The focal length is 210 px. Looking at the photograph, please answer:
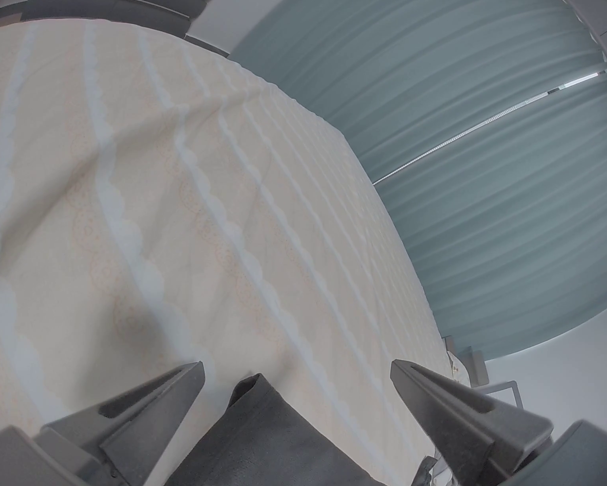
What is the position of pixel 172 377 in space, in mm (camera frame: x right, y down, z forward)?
(-54, 54, 64)

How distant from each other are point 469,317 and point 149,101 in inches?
74.11

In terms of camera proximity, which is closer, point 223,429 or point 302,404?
point 223,429

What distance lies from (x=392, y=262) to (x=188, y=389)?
627 mm

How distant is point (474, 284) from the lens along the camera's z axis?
45.34 inches

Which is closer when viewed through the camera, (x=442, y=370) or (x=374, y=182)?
(x=442, y=370)

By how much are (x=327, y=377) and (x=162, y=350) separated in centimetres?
14.9

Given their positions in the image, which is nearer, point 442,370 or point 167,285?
point 167,285

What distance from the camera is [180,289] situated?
10.9cm

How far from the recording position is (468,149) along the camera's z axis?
3.202 ft

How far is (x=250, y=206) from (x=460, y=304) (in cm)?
163.9

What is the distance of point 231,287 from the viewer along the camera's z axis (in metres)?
0.139

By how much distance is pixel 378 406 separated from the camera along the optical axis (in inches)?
8.53

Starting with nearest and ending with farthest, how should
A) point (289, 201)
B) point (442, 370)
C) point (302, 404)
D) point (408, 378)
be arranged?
point (408, 378), point (302, 404), point (289, 201), point (442, 370)

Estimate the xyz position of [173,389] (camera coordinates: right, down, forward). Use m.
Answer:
(-0.051, 0.056, 0.059)

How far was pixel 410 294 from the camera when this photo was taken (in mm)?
655

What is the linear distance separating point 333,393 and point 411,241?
130.2cm

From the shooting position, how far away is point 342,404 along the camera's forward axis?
168 mm

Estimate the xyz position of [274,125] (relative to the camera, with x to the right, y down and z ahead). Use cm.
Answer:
(-4.9, -20.8, 34.0)

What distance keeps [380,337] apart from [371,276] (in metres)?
0.122

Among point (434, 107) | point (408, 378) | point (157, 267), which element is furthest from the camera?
point (434, 107)

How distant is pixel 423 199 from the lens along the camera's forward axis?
1.170m

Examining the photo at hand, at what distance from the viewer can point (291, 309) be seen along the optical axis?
176mm
